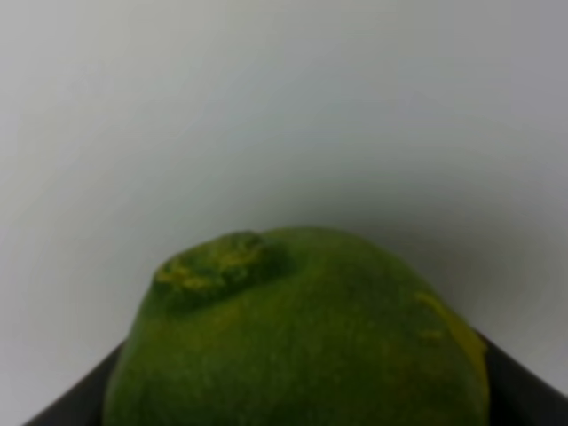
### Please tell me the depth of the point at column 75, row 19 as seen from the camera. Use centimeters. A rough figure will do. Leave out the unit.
11

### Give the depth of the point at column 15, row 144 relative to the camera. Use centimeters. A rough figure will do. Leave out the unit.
12

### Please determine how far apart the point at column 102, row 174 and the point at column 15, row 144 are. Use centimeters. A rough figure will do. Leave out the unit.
2

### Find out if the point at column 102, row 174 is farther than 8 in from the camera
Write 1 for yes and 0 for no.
0

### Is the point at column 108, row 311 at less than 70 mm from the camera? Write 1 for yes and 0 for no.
0

